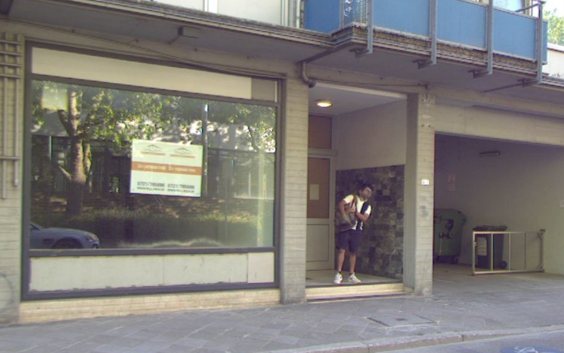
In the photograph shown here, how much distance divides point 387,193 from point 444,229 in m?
5.82

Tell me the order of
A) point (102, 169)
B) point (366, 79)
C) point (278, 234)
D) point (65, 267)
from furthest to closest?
1. point (102, 169)
2. point (366, 79)
3. point (278, 234)
4. point (65, 267)

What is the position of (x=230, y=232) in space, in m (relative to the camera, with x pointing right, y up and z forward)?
(-0.88, -0.95, 10.63)

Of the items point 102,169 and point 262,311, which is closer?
point 262,311

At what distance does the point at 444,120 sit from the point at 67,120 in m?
8.59

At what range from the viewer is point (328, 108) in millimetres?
12431

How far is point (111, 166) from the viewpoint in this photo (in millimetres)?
19129

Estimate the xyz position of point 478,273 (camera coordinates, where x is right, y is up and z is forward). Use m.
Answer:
(4.25, -2.02, 13.04)

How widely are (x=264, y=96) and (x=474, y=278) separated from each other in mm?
5880

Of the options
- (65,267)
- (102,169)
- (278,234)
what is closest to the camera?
(65,267)

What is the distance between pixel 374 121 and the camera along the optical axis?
11498mm

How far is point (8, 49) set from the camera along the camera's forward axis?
757 cm

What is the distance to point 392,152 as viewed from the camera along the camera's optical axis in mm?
10968

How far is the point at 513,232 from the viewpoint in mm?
15202

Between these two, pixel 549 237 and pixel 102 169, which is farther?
pixel 102 169

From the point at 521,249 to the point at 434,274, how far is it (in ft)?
11.6

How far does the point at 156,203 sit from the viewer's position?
47.9 feet

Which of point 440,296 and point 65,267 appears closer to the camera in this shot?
point 65,267

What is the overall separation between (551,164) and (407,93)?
5683 mm

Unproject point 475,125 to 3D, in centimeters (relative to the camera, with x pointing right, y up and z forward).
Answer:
(382, 97, 1201)

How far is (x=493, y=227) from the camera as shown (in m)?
15.2

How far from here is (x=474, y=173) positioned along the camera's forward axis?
16374 millimetres

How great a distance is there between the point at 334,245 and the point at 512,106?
186 inches
